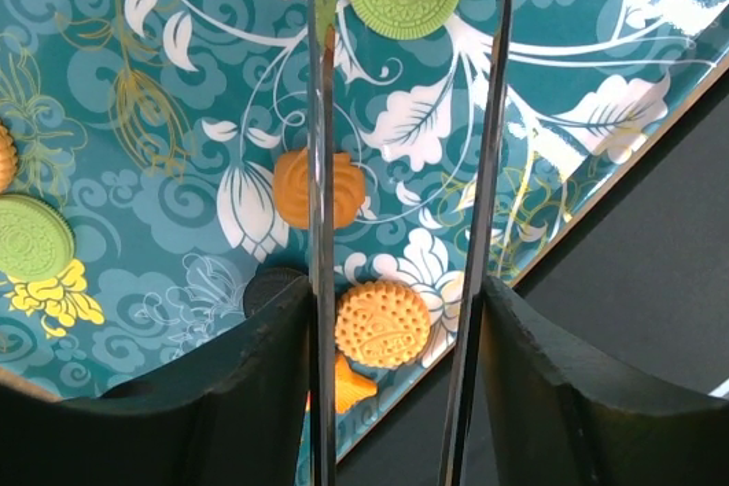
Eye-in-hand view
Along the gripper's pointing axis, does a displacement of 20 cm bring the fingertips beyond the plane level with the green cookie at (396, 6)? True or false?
true
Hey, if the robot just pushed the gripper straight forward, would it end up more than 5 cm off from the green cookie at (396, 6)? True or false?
false
